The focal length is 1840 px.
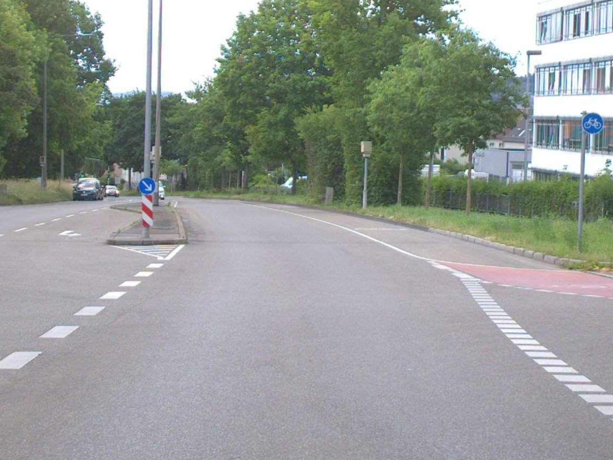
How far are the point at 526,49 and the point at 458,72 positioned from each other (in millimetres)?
2437

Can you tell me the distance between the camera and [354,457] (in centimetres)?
1003

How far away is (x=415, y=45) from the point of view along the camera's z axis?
262 ft

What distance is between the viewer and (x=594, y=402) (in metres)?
12.7

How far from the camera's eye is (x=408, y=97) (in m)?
66.6

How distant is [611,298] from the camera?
25.1 meters

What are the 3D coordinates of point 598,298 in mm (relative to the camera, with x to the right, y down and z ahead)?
(3984, 927, 25049)

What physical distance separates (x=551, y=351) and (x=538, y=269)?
52.1 feet

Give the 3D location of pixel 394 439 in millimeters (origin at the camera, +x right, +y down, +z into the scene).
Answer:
(515, 1216, 10736)

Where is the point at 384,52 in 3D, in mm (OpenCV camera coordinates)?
(3384, -7679, 79873)

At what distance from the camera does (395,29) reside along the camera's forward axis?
261 feet

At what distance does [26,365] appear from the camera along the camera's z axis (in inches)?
582

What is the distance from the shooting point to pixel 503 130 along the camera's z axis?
5933 centimetres

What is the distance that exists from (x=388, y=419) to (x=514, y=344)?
5.79 m

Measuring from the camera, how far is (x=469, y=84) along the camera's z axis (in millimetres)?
58618

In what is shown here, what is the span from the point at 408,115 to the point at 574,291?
41.7 metres
